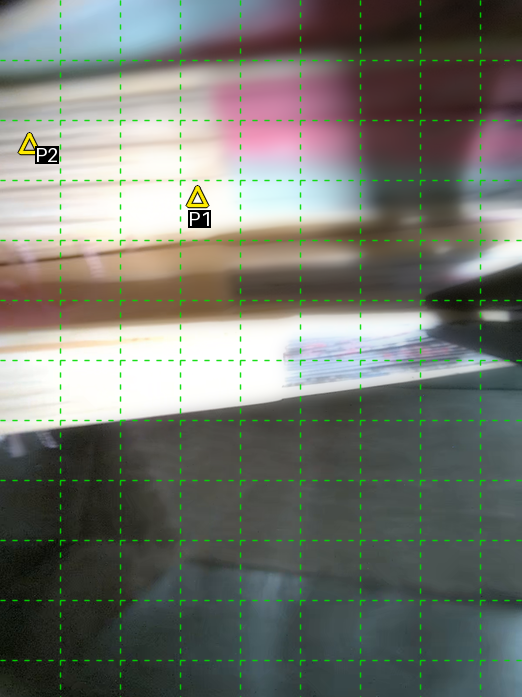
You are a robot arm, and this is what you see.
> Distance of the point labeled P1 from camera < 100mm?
yes
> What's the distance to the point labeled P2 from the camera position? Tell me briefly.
69mm from the camera.
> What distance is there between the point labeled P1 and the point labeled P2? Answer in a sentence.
My estimate is 39mm.
